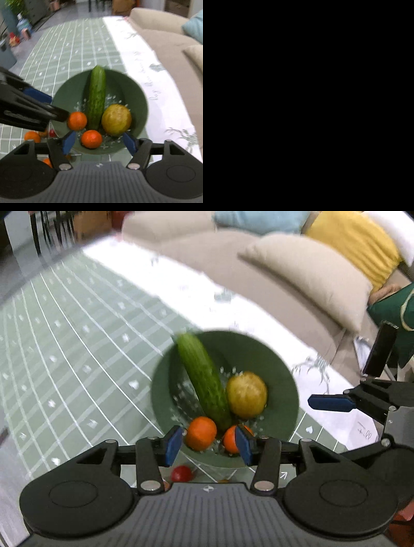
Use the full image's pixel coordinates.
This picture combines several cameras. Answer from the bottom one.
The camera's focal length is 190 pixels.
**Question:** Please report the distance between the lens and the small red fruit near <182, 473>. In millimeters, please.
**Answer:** ~236 millimeters

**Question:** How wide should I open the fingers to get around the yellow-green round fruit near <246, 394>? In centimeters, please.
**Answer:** ~6.1 centimeters

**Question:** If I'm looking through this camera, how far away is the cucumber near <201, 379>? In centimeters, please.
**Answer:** ~25.0 centimeters

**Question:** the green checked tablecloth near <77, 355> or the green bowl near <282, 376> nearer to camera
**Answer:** the green bowl

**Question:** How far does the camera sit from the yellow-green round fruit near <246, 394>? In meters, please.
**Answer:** ~0.261 meters

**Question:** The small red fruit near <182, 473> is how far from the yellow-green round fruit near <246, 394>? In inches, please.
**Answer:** ~5.5 inches

